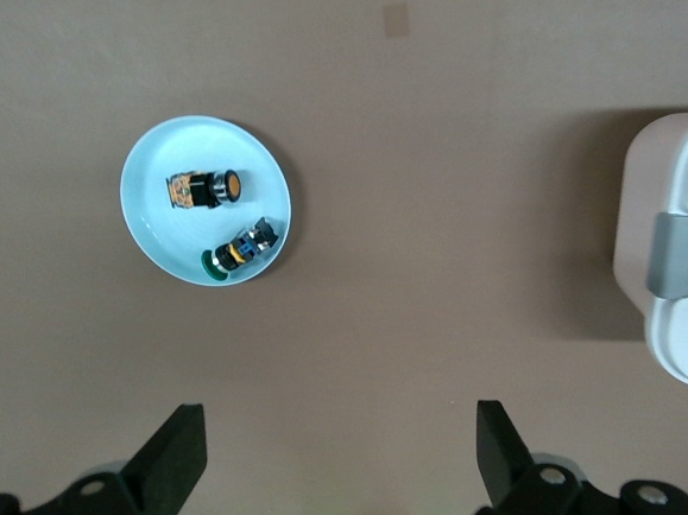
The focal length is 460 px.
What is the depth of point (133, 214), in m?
0.503
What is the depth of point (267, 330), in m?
0.546
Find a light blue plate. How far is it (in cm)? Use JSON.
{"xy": [172, 236], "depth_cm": 51.7}
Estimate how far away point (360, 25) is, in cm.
44.3
